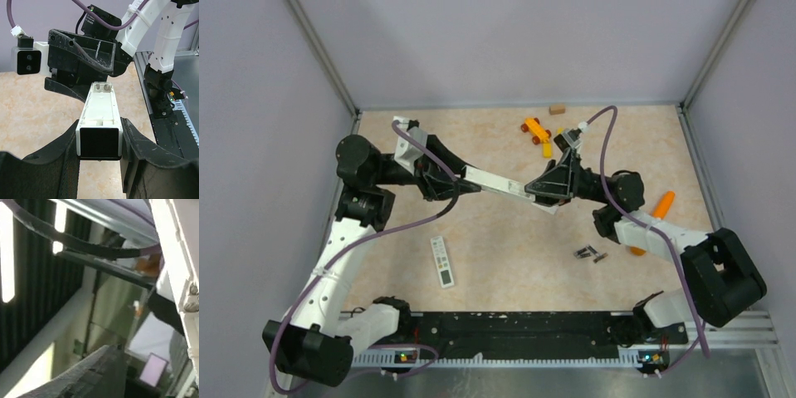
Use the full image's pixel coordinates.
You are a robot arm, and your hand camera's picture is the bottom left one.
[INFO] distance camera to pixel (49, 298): 4.3 metres.
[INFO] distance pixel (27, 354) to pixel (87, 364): 4.1 metres.
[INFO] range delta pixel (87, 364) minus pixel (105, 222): -0.8 metres.
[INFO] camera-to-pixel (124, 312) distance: 4.1 metres.
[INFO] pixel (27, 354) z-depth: 4.1 metres.
